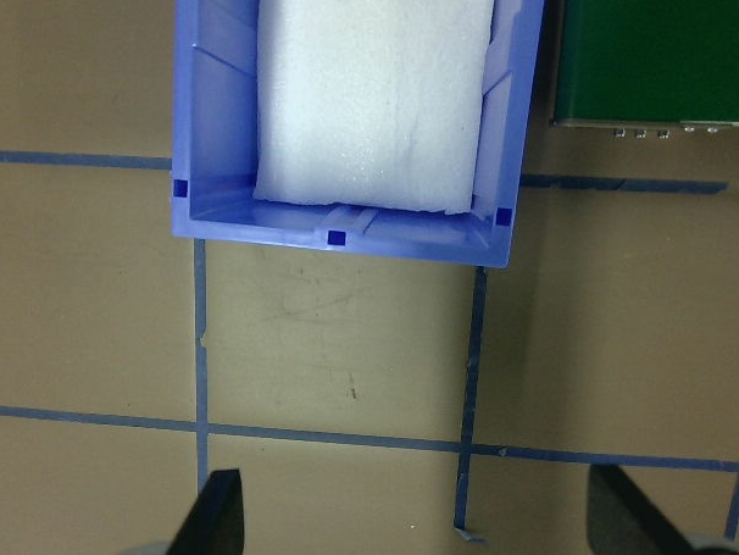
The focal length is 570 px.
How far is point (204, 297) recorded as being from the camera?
492 millimetres

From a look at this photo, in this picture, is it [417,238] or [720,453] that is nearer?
[417,238]

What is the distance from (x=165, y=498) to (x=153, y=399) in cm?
10.1

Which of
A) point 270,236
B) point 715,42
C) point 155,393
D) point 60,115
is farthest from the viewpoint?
point 155,393

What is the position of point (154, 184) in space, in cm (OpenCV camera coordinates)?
(-18.1, -7.8, 47.5)

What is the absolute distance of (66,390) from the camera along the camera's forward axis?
20.50 inches

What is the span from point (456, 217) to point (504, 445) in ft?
0.696

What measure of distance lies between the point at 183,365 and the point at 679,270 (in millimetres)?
429

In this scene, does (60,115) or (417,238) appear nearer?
(417,238)

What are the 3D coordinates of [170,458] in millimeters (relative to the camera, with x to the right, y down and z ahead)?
(-186, 169, 527)

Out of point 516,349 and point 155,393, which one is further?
point 155,393

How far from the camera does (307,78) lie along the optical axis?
0.418 metres

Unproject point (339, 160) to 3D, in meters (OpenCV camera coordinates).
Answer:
(-0.023, -0.089, 0.429)

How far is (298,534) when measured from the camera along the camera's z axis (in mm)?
534

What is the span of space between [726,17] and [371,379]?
0.366 meters

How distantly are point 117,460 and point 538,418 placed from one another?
0.390 m

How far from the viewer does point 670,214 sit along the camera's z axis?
45.1 centimetres

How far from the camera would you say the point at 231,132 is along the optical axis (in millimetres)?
388

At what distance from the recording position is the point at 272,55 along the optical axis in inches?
16.40

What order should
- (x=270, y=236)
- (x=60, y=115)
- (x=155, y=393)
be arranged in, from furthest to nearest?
(x=155, y=393) > (x=60, y=115) > (x=270, y=236)

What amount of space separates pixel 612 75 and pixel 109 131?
38.7 cm

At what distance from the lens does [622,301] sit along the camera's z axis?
467 millimetres

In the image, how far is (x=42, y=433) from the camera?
1.745ft
